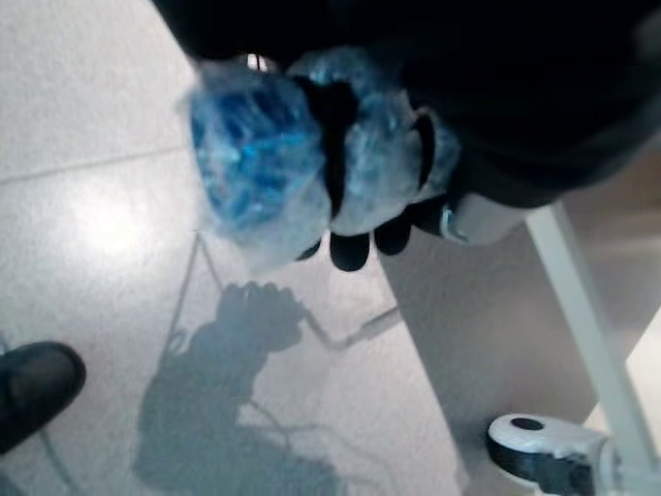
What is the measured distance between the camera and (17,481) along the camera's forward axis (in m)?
0.280

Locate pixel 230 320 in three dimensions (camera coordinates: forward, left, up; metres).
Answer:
(0.385, 0.126, -0.065)

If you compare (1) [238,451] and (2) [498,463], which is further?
(2) [498,463]

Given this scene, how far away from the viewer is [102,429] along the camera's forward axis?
0.316 m

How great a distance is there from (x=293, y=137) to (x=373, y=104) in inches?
0.82

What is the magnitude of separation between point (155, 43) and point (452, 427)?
0.678 meters

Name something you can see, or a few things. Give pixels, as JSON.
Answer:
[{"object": "crank handle", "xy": [254, 155]}, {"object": "bed caster", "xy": [537, 454]}]

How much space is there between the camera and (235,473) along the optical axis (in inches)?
14.02

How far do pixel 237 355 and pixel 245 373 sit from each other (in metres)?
0.023

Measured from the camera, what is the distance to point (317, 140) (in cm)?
7.4

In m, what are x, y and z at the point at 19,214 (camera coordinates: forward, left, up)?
(0.325, 0.320, 0.052)

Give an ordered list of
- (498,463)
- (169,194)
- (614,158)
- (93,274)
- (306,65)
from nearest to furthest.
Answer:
(614,158) < (306,65) < (93,274) < (169,194) < (498,463)

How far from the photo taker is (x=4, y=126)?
1.096ft

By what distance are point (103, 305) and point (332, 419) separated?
29.2cm

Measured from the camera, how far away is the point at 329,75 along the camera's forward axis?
78 mm

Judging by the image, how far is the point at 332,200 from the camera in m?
0.083

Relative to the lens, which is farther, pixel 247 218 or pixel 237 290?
pixel 237 290

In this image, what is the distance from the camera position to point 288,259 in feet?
0.294
